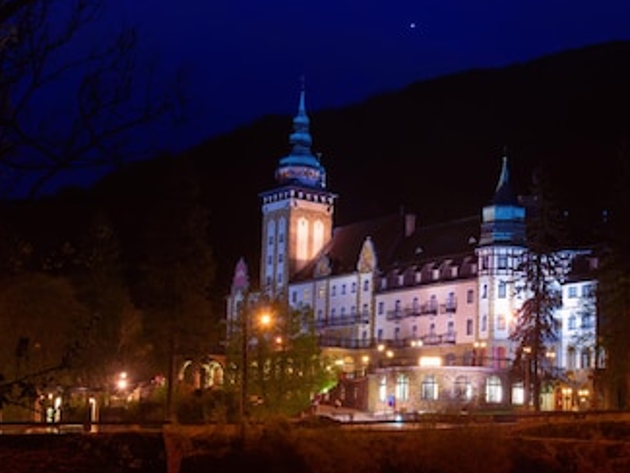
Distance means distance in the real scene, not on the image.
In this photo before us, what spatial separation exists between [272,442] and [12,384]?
54.6 m

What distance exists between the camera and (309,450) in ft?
202

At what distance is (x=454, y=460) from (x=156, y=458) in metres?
16.7

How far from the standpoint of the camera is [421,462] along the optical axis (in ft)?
195

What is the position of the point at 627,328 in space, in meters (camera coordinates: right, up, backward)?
(18.81, -5.53, -71.34)

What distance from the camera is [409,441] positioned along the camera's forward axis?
6007 cm

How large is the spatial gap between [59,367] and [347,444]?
173 ft

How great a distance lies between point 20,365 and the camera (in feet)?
206

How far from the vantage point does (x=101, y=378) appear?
242 ft

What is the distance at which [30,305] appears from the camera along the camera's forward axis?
79217mm

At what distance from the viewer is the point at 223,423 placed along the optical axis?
6632cm

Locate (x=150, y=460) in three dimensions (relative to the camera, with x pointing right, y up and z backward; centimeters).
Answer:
(-872, -1190, -6464)

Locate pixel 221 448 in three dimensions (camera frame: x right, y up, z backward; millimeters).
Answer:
(-4895, -11205, -63899)

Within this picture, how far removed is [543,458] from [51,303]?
37808 mm

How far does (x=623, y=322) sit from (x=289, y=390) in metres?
21.4

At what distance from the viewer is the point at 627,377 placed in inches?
2838

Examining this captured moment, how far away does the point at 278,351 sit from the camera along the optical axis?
8017cm
